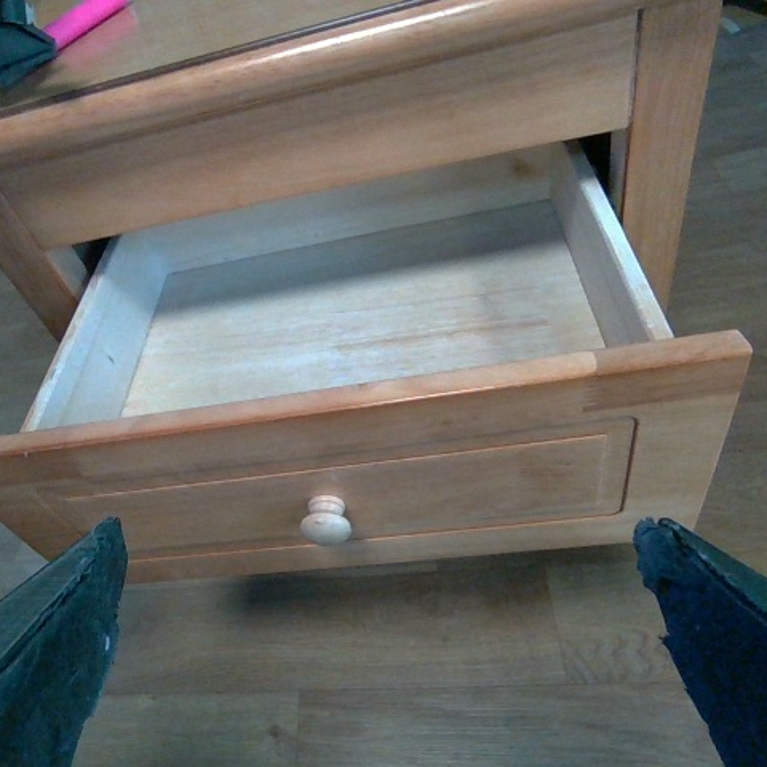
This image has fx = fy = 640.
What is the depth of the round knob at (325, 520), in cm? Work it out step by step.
True size ~ 2.3 cm
Opposite edges: (325, 496), (325, 544)
Size in the image = 544 - 496 = 48 px
Distance = focal length * true size / size in the image = 640 * 2.3 / 48 = 30.7 cm
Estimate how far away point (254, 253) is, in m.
0.549
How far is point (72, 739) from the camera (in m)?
0.083
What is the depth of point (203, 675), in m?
0.632
